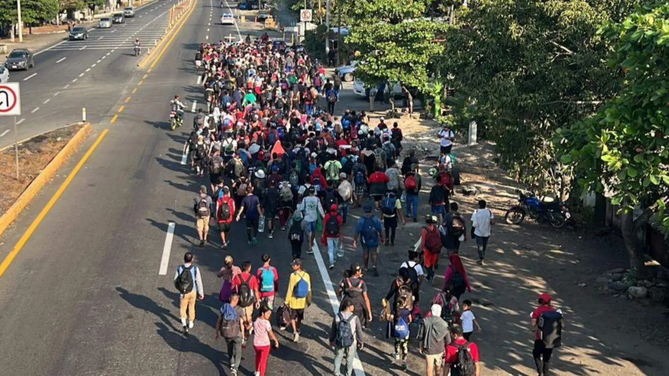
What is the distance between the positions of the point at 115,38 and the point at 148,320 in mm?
68871

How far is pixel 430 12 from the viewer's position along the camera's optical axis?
184 feet

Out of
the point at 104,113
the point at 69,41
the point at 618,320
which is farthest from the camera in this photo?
the point at 69,41

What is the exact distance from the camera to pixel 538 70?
17.4 metres

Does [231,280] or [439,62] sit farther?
[439,62]

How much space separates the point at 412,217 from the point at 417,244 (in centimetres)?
222

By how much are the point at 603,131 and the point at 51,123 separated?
94.9ft

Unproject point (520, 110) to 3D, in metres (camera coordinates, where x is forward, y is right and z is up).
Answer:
(17.95, 4.16, 1.74)

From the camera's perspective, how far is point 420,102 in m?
39.8

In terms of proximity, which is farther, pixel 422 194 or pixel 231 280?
pixel 422 194

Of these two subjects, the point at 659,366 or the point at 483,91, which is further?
the point at 483,91

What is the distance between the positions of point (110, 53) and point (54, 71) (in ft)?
38.9

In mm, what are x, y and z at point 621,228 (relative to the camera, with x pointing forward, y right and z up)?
(17594, 6287, -894)

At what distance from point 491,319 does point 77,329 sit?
741 centimetres

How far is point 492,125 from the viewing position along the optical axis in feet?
64.4

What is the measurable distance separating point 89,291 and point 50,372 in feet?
11.6

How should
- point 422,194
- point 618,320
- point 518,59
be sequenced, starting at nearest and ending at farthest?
point 618,320
point 518,59
point 422,194

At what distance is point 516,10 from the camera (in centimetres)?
1795

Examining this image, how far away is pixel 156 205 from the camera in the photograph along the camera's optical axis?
73.7 feet

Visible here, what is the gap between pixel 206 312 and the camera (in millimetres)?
14844

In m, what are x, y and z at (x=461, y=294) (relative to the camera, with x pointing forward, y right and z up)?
(14.35, 2.26, -1.89)

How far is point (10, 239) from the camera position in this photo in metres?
19.3

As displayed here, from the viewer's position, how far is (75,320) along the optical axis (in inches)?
565
